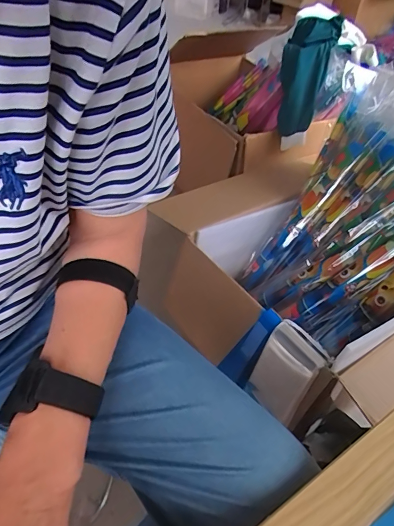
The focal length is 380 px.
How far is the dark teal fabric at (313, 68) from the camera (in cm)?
100.6
